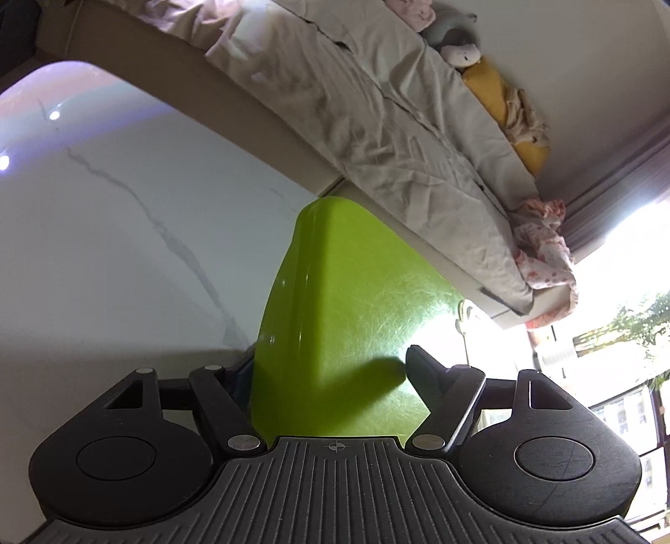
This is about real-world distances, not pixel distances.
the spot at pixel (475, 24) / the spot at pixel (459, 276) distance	122cm.
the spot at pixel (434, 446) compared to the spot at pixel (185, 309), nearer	The spot at pixel (434, 446).
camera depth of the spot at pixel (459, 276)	119cm.
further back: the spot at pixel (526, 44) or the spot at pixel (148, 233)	The spot at pixel (526, 44).
